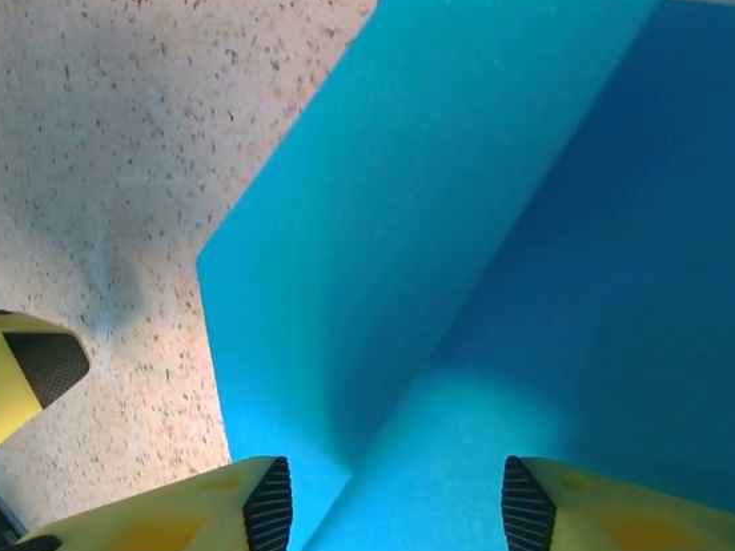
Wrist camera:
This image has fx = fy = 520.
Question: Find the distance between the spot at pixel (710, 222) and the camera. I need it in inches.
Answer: 3.0

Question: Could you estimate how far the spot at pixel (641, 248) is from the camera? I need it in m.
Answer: 0.083

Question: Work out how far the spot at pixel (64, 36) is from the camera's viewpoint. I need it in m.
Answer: 0.206

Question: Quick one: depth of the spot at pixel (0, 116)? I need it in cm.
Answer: 26.7

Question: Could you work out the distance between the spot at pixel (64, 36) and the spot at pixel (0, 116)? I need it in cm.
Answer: 9.1

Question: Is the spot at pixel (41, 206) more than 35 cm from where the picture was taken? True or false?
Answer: False

